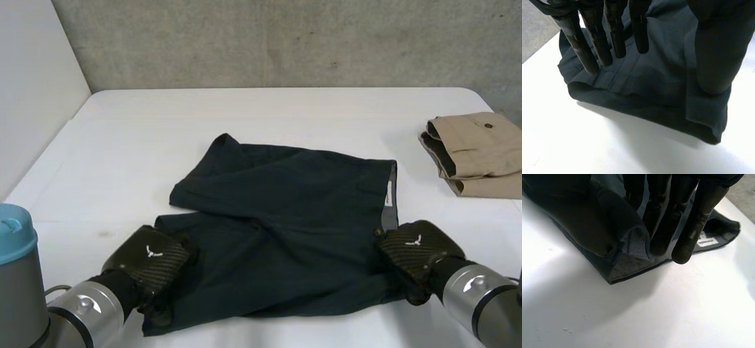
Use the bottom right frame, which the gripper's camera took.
point <724, 340> camera range (millimetres): 182
distant one of point <542, 315>, point <649, 328>: point <649, 328>
measured depth of point <575, 279> (millimetres): 147
extra camera distance point <741, 191> compared to point <653, 336> (millimetres): 437
depth to point <702, 312> (millimetres): 191
